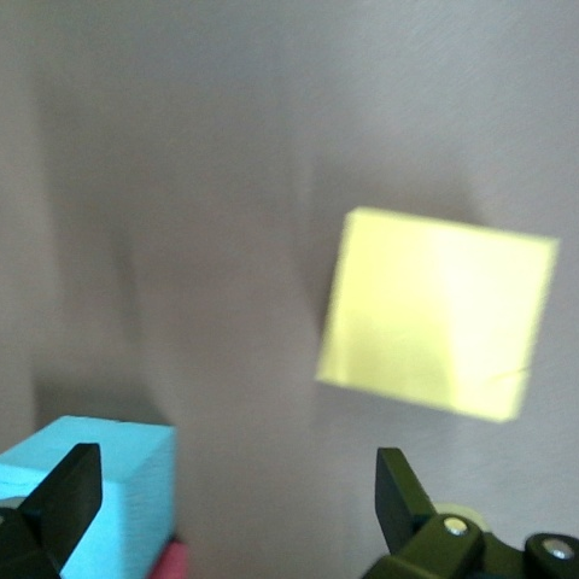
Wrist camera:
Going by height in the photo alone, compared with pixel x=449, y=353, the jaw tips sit lower.
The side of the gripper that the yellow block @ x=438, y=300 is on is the right.
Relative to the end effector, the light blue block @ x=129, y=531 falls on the left.
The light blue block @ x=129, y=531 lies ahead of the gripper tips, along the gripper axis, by 22 millimetres.
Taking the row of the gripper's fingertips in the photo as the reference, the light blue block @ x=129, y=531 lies below it.
